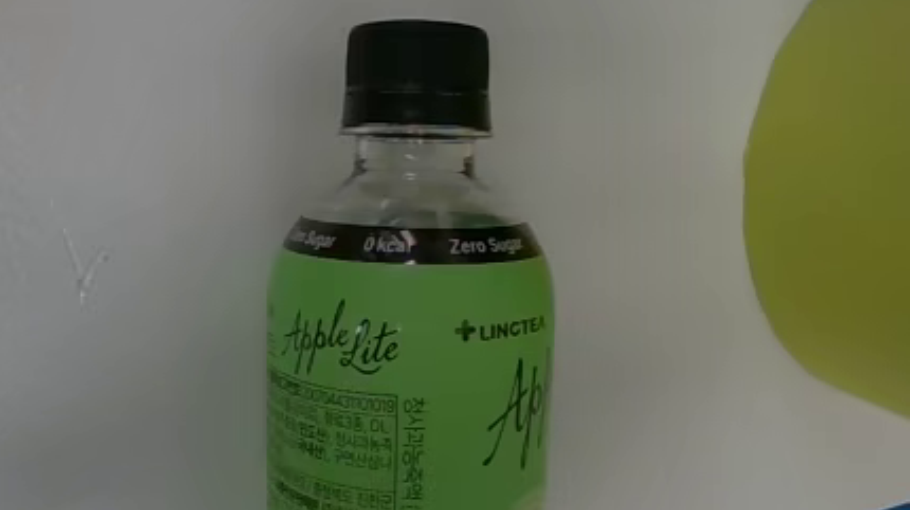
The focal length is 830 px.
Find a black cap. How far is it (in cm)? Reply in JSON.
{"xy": [449, 75], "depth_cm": 16.6}
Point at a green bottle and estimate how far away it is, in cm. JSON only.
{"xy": [411, 352], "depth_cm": 15.6}
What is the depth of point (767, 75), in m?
0.255
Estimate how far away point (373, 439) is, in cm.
16.0
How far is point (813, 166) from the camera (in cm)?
23.3
